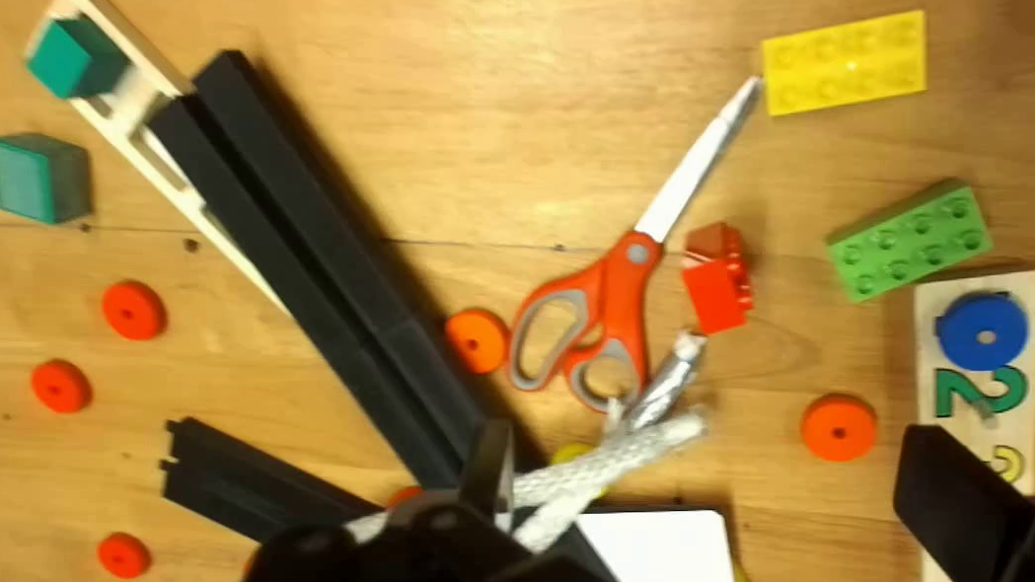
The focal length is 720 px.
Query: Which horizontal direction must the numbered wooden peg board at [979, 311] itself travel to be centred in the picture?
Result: left
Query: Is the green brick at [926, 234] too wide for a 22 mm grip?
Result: yes
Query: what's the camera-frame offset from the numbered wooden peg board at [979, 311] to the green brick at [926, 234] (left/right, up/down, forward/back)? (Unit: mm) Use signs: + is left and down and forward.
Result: 30, -34, -11
